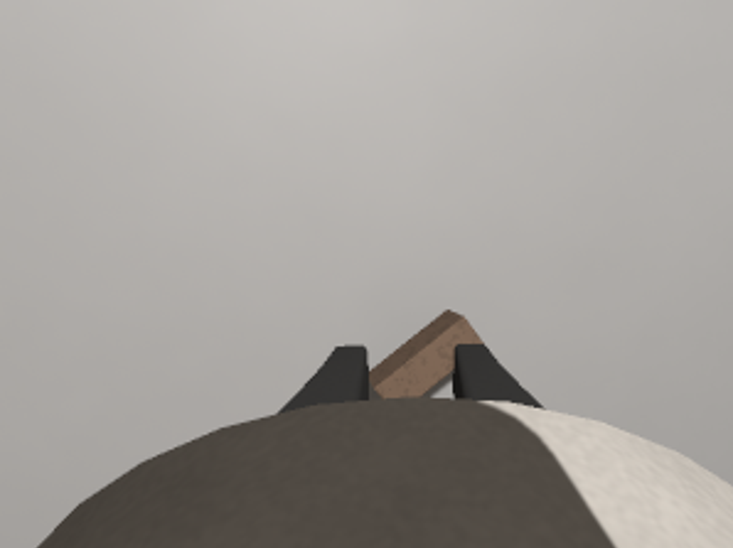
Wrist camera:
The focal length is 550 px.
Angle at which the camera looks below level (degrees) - 82°
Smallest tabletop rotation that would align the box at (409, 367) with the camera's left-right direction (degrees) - 37°
